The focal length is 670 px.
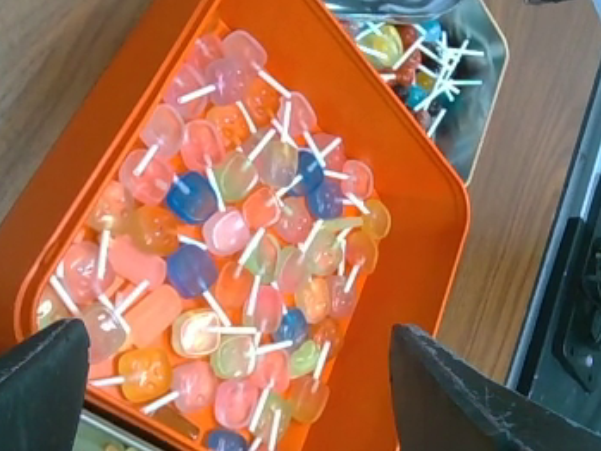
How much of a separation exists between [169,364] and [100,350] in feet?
0.112

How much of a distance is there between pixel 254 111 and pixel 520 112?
0.294 m

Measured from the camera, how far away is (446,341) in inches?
17.31

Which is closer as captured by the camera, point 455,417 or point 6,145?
point 455,417

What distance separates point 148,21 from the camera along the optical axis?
278 millimetres

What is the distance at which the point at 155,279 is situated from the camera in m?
0.278

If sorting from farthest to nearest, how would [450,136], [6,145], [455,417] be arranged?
[450,136] → [6,145] → [455,417]

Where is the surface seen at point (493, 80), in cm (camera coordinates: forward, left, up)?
(41.8, -11.9, 9.0)

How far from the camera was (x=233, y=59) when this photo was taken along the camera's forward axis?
30.9 centimetres

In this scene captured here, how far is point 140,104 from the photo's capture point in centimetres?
22.5

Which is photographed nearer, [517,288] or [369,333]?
[369,333]

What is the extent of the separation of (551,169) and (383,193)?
0.823 feet

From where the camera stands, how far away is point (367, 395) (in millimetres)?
328

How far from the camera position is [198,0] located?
253mm

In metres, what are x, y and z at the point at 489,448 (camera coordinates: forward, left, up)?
(0.085, -0.024, -0.028)

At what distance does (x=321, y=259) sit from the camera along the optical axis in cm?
34.6

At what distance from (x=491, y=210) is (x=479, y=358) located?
106mm

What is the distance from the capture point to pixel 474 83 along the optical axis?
421 millimetres

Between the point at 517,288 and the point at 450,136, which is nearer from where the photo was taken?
the point at 450,136

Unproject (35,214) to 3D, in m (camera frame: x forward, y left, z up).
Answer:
(0.221, 0.089, 0.004)

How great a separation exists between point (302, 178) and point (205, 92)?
69mm

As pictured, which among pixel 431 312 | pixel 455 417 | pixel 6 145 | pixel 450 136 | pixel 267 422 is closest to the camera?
pixel 455 417

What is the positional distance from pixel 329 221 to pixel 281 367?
0.263ft
